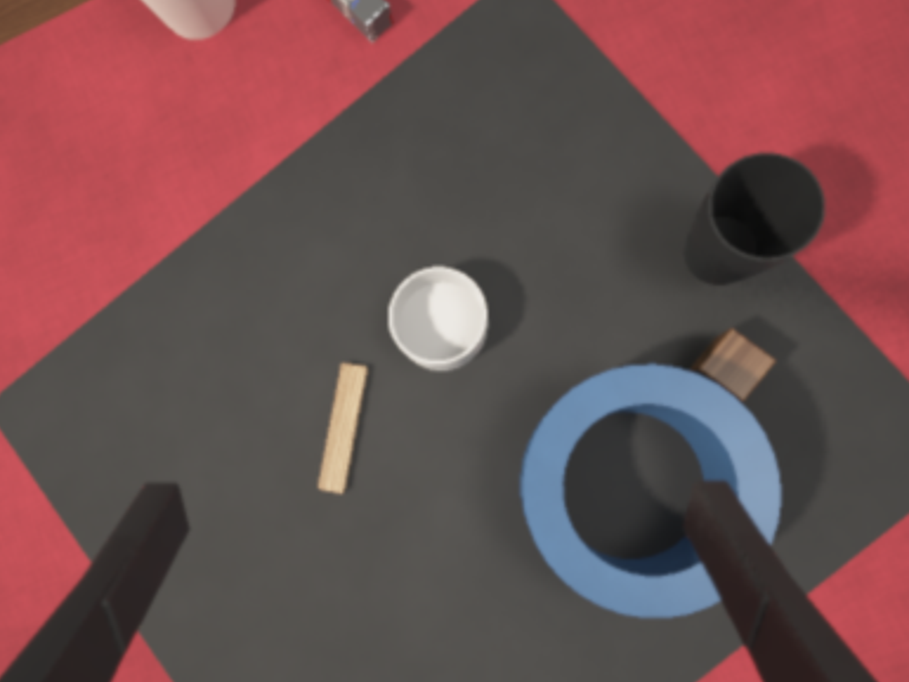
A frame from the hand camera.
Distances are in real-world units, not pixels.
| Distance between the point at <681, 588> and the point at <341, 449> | 0.179 metres |
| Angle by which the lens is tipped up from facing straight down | 12° |
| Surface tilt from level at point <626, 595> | 0° |
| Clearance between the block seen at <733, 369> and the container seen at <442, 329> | 0.105 metres |
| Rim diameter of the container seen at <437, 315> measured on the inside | 0.047 metres |
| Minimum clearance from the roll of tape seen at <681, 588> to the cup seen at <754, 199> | 0.052 metres |
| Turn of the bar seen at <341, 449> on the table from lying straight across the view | 80° |
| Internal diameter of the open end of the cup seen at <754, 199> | 0.046 metres |
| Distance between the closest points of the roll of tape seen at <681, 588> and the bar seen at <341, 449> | 0.091 metres |
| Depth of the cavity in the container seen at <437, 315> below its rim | 0.022 metres |
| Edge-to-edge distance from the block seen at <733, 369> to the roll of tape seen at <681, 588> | 0.007 metres |
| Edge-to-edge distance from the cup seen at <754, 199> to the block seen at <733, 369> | 0.024 metres |
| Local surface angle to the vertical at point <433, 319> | 90° |
